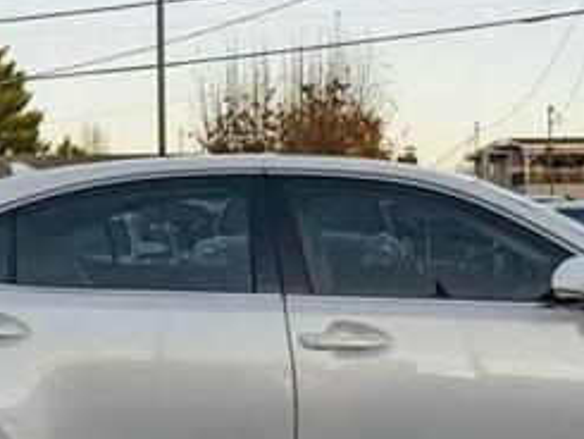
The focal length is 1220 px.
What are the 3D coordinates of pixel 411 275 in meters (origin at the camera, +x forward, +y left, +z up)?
(3.96, -0.39, -0.18)

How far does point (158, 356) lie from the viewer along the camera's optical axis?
3856mm

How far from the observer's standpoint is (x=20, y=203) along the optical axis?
4155 mm

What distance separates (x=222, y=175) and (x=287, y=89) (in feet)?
115

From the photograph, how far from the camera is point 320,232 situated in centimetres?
405

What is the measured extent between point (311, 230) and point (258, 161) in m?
0.34

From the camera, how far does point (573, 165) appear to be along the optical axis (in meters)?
57.2

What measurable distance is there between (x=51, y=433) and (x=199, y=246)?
2.51 ft

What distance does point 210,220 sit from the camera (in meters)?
4.08

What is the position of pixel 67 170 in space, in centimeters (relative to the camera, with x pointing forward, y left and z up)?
(430, 77, 16)

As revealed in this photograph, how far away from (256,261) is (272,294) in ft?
0.44

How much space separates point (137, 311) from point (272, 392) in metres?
0.51

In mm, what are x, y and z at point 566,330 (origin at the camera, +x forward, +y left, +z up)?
(3815, -869, -350)

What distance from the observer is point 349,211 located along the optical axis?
408cm

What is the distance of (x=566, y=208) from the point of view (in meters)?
12.4

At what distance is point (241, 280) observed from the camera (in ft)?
13.0

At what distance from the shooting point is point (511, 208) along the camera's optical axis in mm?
4019
